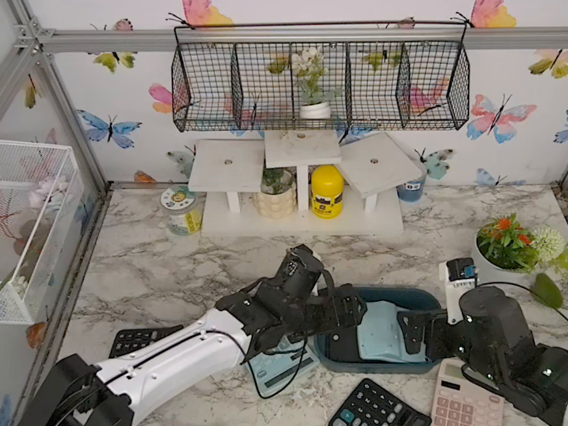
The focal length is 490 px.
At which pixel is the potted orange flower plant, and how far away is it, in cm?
(540, 250), 91.9 cm
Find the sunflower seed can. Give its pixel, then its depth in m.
(183, 207), 1.077 m
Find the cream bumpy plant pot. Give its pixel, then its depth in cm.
(278, 192), 112.4 cm
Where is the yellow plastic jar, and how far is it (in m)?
(327, 180), 1.077 m
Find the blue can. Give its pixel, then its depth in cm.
(408, 192), 117.9 cm
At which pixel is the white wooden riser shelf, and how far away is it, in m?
(236, 212), 1.154 m
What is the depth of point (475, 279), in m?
0.68
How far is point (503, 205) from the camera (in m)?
1.20
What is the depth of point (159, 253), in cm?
110.4
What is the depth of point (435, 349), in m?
0.71
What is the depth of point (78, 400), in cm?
48.5
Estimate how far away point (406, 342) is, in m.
0.72
